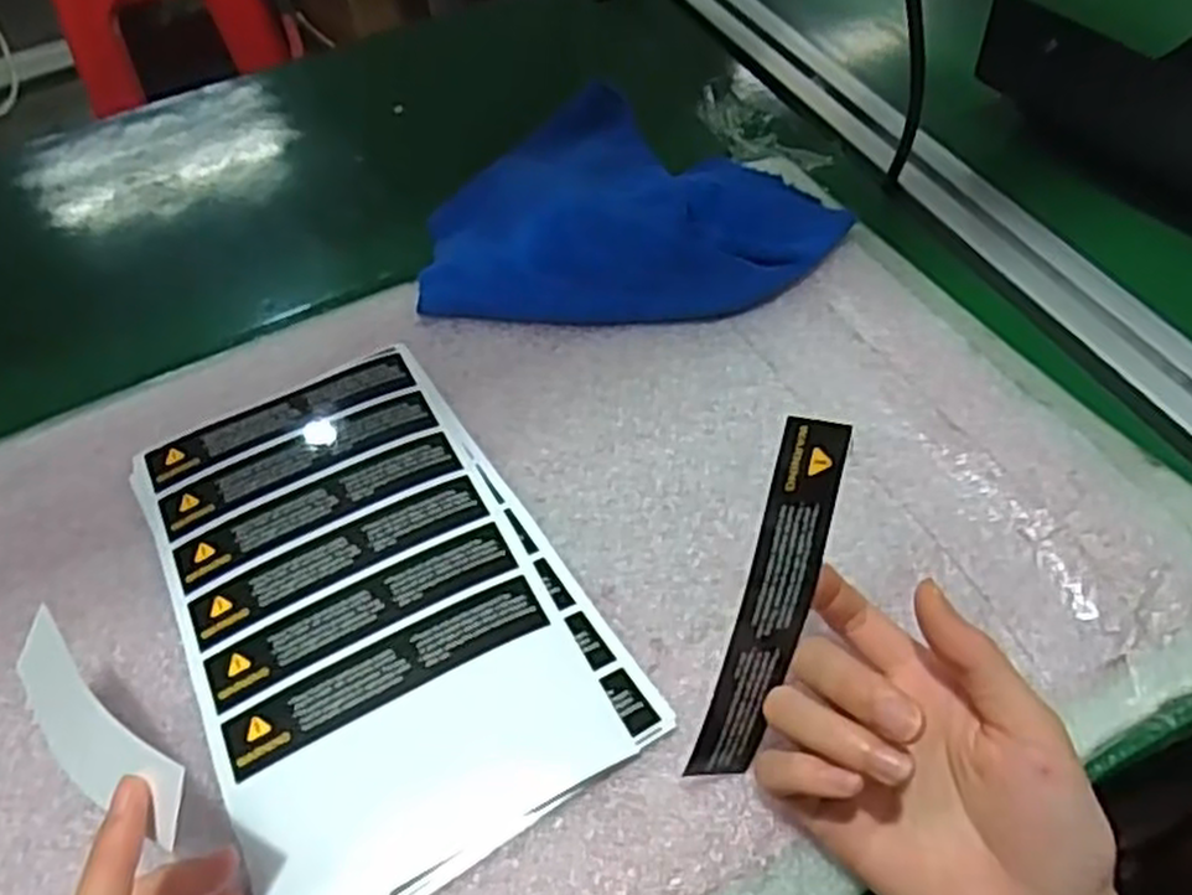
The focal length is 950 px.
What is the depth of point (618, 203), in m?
0.479
